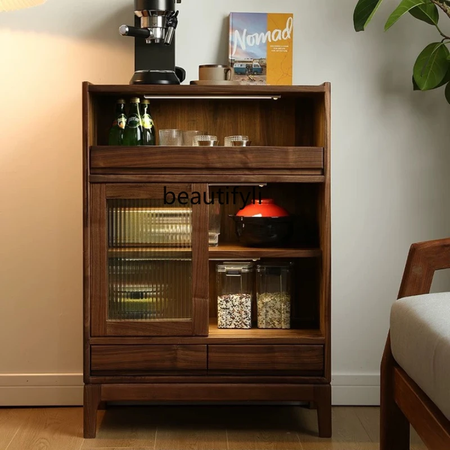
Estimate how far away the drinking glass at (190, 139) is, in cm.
244.7
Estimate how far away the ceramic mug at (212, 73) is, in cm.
236.5
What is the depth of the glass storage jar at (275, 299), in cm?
245.3
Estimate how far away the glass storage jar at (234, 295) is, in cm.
245.3
